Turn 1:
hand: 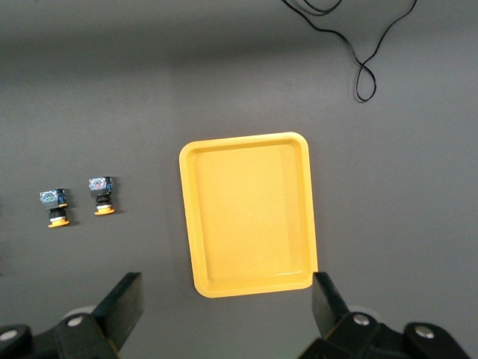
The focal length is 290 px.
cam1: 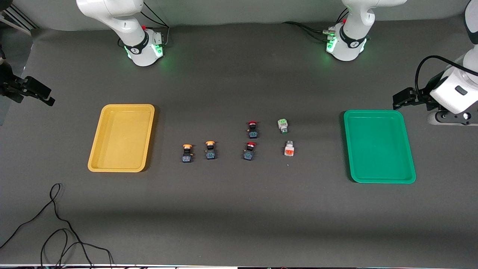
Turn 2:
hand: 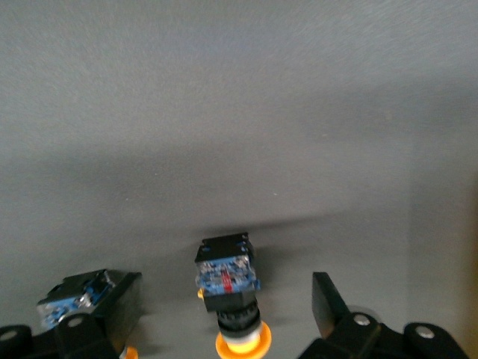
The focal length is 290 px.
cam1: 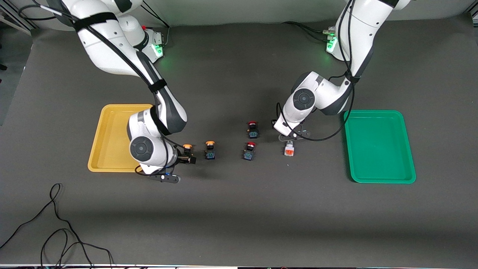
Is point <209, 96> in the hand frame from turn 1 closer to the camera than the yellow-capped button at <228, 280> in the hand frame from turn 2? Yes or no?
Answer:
No.
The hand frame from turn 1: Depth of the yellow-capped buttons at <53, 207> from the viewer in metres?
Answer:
0.607 m.
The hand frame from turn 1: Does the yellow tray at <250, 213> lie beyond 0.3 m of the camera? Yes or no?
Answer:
Yes.
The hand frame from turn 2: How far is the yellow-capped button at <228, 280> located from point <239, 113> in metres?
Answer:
0.103 m.
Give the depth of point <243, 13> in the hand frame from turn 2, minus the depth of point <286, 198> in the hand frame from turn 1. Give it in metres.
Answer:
-0.470 m.
